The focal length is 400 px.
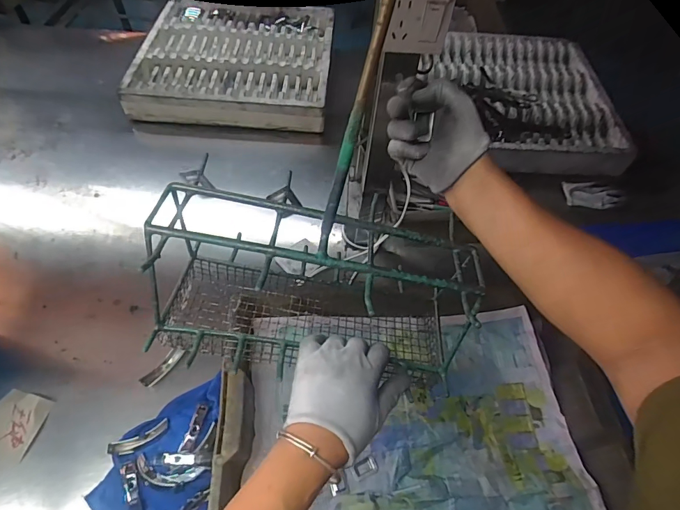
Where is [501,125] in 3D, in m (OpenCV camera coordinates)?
(0.428, -0.343, 1.053)

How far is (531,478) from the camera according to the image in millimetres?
620

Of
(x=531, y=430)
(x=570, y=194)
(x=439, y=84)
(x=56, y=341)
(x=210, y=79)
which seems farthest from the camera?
(x=210, y=79)

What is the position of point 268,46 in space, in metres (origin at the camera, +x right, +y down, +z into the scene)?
(-0.214, -0.626, 1.192)

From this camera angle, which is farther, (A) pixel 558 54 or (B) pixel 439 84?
(A) pixel 558 54

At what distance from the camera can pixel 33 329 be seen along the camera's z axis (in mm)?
762

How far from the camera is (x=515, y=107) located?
1045 mm

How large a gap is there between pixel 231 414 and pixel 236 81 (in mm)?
913

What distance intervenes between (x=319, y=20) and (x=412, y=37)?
902mm

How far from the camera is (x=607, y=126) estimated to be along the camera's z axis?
103.6cm

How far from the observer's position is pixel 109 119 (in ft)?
3.53

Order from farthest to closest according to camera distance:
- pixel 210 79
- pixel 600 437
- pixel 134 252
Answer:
1. pixel 210 79
2. pixel 134 252
3. pixel 600 437

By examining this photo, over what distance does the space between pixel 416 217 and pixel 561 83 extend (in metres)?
0.65

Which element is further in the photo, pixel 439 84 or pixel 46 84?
pixel 46 84

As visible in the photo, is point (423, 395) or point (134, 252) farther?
point (134, 252)

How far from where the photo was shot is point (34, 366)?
2.364 ft

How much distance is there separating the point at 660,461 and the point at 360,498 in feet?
1.50

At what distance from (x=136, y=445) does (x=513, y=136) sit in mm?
1072

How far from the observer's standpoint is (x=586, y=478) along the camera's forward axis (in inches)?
23.67

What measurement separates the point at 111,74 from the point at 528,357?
4.312 feet

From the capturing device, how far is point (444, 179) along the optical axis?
37.9 centimetres

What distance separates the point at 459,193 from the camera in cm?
37.1

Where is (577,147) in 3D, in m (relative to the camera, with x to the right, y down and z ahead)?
(0.593, -0.269, 0.992)
